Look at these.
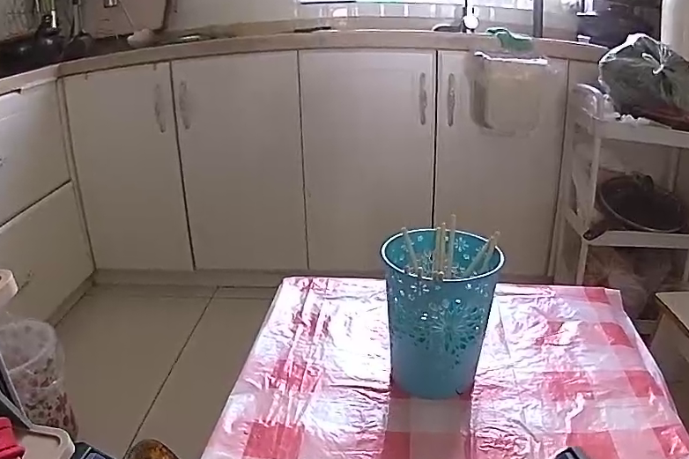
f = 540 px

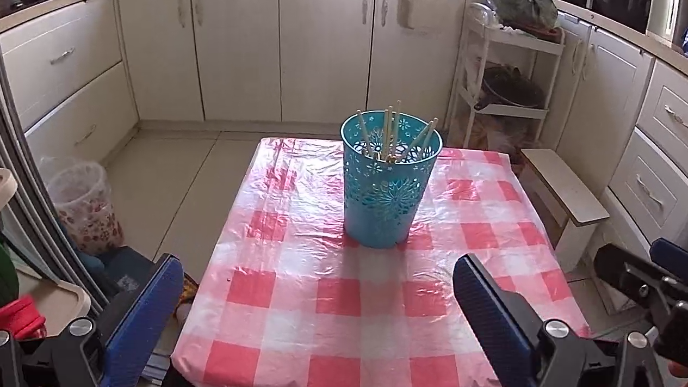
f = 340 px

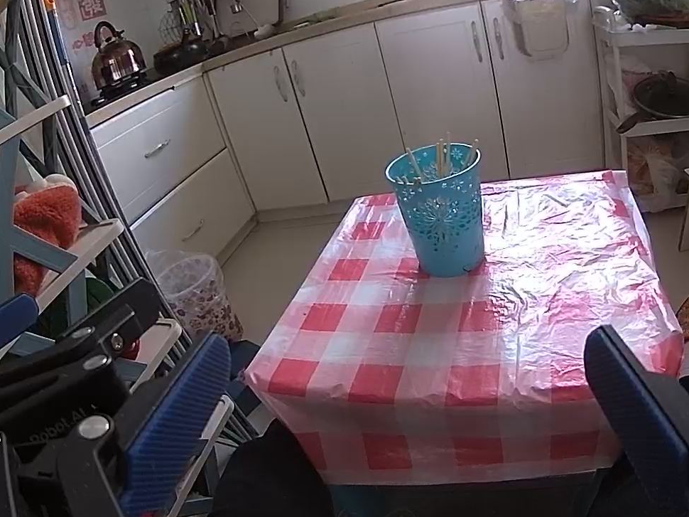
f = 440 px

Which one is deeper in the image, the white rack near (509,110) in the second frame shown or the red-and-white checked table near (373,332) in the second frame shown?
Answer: white rack
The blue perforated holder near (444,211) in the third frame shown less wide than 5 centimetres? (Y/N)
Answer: N
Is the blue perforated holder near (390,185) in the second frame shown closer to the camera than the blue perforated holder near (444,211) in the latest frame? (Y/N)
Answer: Y
